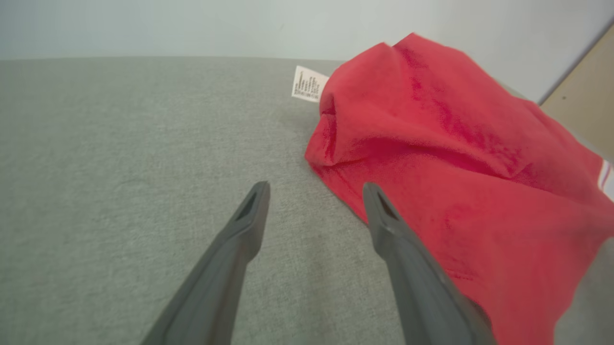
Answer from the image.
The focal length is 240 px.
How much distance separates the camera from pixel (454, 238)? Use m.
0.167m from the camera.
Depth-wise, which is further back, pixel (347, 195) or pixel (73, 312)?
Pixel (347, 195) lies farther out.
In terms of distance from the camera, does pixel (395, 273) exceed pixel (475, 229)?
No.
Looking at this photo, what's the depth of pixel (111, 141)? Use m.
Maybe 0.181m.
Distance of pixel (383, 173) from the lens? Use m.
0.191m, roughly.
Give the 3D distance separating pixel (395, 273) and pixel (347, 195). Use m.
I get 0.112m.
